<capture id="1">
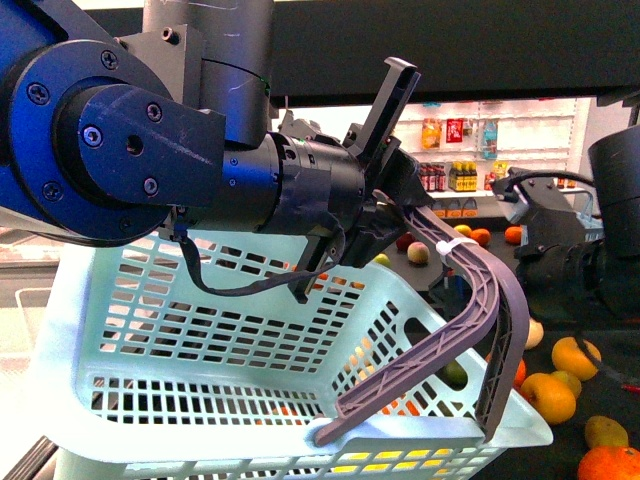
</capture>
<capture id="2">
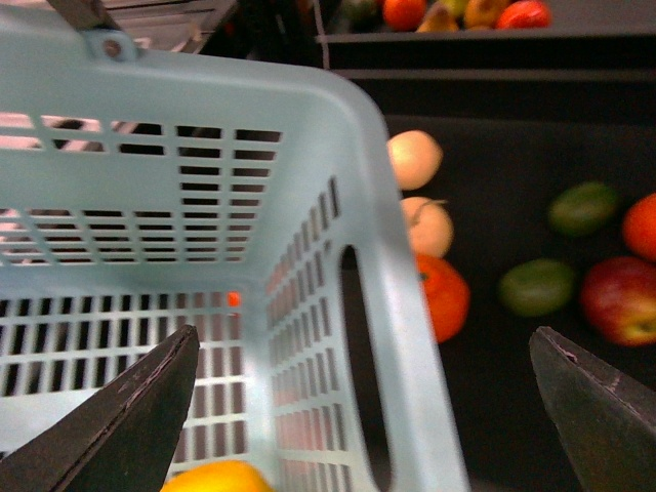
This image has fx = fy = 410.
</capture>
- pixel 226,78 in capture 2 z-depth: 185 mm
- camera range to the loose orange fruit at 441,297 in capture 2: 395 mm
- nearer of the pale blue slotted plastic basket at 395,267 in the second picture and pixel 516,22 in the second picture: the pale blue slotted plastic basket at 395,267 in the second picture
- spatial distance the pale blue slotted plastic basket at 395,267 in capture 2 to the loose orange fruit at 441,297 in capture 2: 243 mm
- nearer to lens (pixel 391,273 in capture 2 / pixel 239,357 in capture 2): pixel 391,273 in capture 2
